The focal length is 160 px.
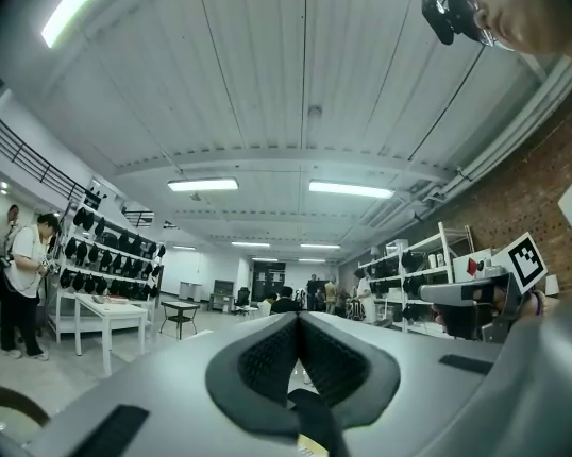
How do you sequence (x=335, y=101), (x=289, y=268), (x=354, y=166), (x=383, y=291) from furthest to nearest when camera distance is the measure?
(x=289, y=268) > (x=383, y=291) > (x=354, y=166) > (x=335, y=101)

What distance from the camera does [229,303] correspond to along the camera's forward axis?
5013mm

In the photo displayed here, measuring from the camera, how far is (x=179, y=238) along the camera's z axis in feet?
15.747

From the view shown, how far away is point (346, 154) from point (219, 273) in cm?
486.8

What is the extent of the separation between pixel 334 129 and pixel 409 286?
2.546m

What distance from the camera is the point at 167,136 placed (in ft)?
5.756

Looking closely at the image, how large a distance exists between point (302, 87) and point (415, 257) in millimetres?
3207

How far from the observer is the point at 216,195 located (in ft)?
10.509

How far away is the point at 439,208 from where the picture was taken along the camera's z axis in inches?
89.18

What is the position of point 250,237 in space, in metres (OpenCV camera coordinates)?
(-1.132, 0.283, 5.042)

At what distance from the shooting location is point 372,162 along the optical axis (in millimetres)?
1888

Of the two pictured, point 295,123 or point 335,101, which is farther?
point 295,123

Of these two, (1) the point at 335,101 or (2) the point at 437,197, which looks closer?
(1) the point at 335,101

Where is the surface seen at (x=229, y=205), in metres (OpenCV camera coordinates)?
(-1.319, -0.537, 3.628)

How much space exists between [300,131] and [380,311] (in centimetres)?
365.7

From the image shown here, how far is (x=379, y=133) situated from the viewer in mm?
1606

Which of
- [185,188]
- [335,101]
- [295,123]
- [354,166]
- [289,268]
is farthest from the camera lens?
[289,268]

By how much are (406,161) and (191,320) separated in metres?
4.943

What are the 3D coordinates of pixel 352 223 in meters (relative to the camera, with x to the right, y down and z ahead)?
(1.608, -0.126, 3.720)

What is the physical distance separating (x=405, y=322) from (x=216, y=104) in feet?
13.130

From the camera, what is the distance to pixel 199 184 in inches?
86.06

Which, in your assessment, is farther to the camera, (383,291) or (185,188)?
(383,291)

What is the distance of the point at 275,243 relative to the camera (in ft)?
16.402
